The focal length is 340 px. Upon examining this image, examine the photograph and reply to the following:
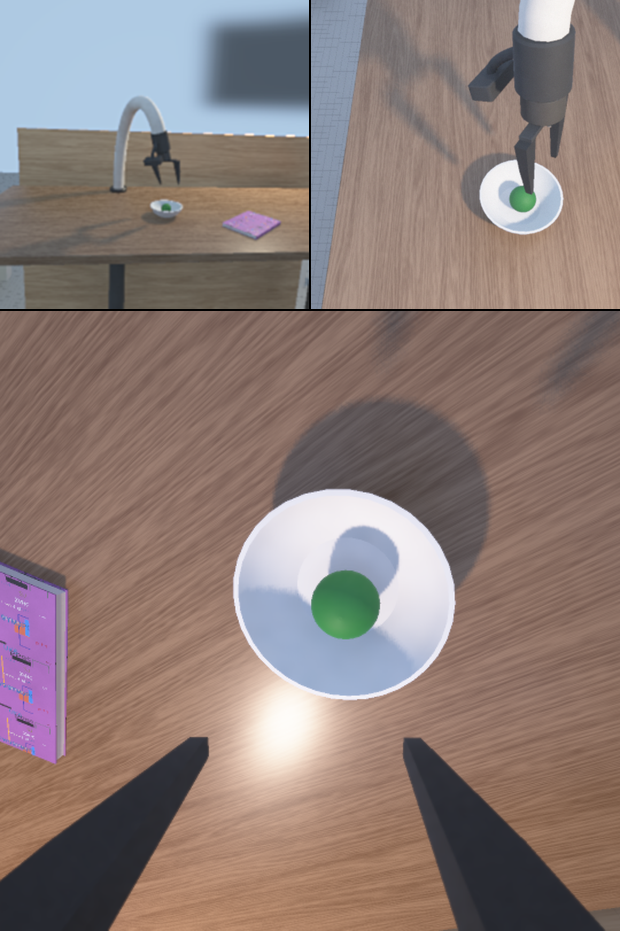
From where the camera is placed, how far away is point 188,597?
10.36 inches

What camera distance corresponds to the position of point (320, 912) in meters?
0.40

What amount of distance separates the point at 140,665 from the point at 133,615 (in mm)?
48

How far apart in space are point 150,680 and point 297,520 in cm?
20.2

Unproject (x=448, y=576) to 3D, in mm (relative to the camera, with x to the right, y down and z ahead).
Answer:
(74, -24, 173)

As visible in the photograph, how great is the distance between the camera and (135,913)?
49.6cm

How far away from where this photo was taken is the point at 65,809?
0.42m

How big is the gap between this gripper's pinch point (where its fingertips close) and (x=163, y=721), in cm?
24.0

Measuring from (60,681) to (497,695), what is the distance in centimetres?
37.2

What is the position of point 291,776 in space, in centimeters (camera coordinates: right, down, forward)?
(-1.6, 14.5, 31.7)

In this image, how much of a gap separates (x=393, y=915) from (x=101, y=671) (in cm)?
40.1

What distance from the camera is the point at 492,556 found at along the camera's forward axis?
19.9 centimetres

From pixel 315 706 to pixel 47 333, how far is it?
0.29m

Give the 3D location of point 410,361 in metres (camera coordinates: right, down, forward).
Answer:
(0.053, -0.136, 0.172)

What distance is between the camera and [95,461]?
0.24 m

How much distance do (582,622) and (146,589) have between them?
0.31 m

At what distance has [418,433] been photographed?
0.602 feet

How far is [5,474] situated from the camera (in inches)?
10.12

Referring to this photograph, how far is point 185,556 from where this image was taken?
0.819 feet
